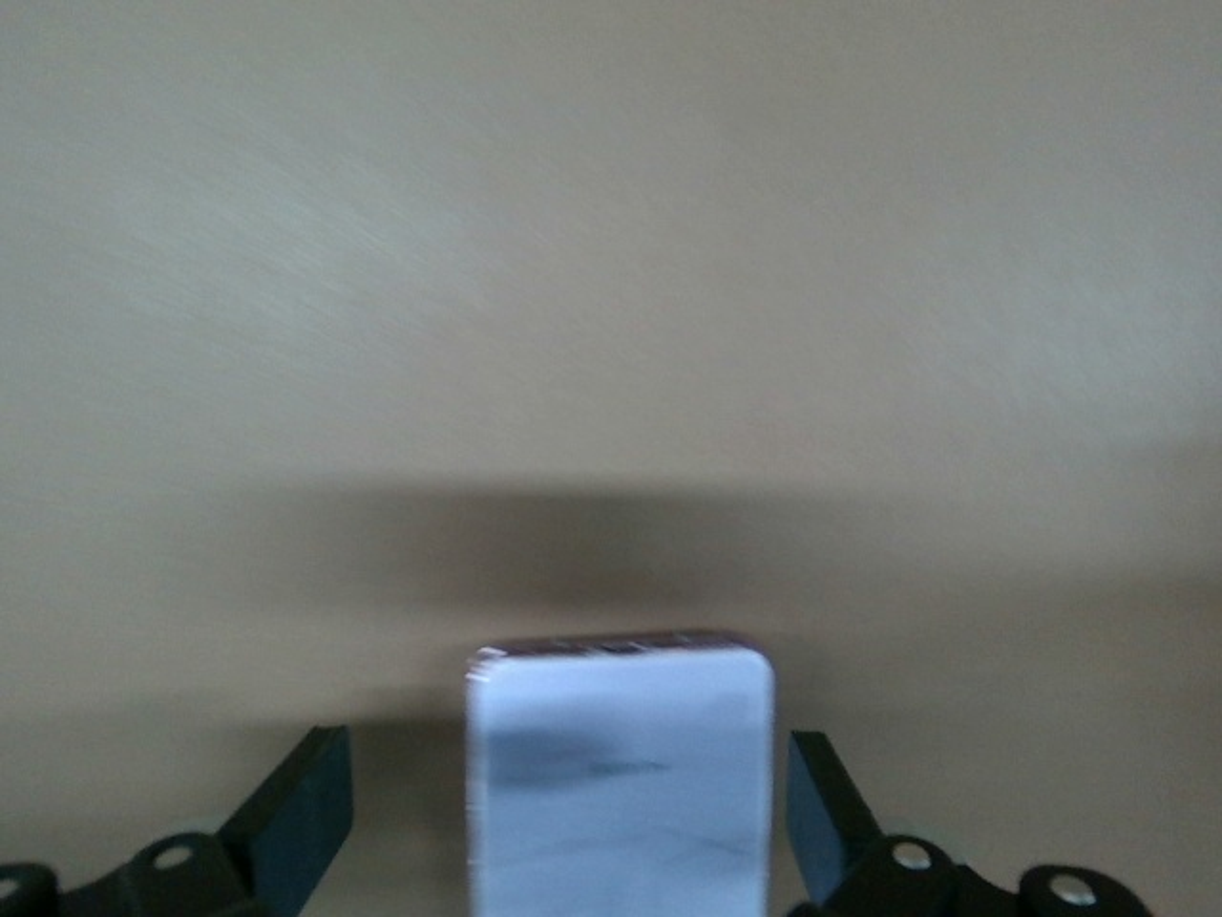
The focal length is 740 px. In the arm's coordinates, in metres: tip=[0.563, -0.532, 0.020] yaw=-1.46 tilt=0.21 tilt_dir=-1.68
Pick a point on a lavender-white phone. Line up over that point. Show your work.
Lavender-white phone: pixel (619, 780)
Going straight down, the gripper lands at: (570, 746)
Offset right in the image ≈ 0.010 m
Offset up in the image ≈ -0.004 m
Image right, in the arm's axes = (cos(yaw), sin(yaw)) = (cos(-1.46), sin(-1.46)) = (0.111, -0.994)
Image up, in the arm's axes = (-sin(yaw), cos(yaw)) = (0.994, 0.111)
Move = offset right * image right + offset up * image up = 0.010 * (0.111, -0.994) + (-0.004) * (0.994, 0.111) = (-0.003, -0.010) m
Target = tip + move = (0.563, -0.532) + (-0.003, -0.010) = (0.560, -0.542) m
Distance to move = sqrt((-0.003)^2 + (-0.010)^2) = 0.010 m
Lined up already (within 0.02 m)? 0.010 < 0.02, so yes
